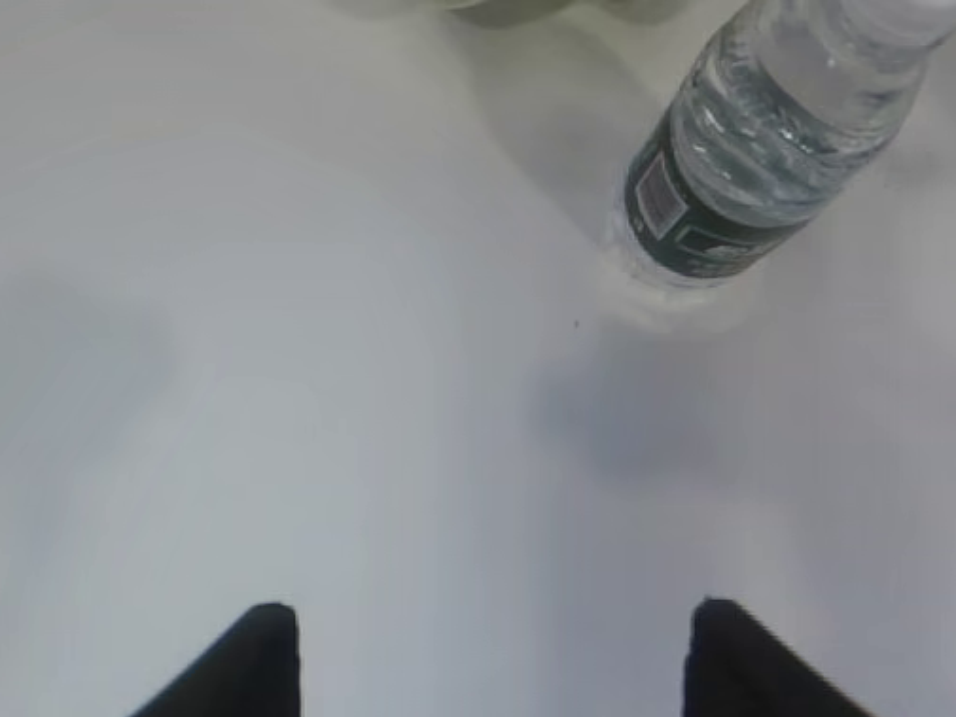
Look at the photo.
(1) Measure how far the bottle is from the gripper's fingertips. Give it in meters. Reply in plain English.
Solution: Measured from the fingertips, the bottle is 0.196 meters away.
